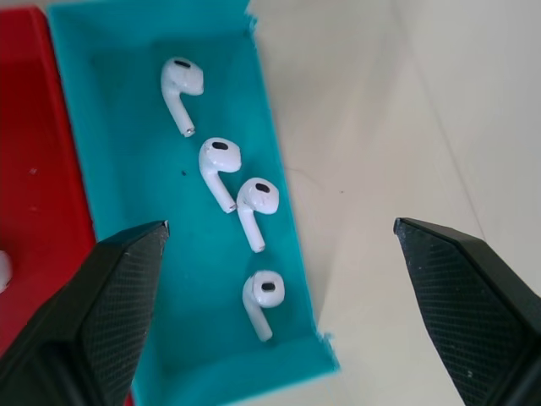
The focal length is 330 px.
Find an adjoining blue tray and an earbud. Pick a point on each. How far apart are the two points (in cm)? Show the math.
Adjoining blue tray: at (213, 266), depth ≈ 20.2 cm
Earbud: at (181, 74), depth ≈ 18.7 cm
Difference across the image ≈ 11.2 cm
Depth difference = 20.2 - 18.7 = 1.5 cm
Straight-line distance = √(difference across the image² + depth difference²) = √(11.2² + 1.5²) = 11.3 cm
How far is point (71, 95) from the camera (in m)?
0.150
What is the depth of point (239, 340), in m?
0.202
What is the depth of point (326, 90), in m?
0.214
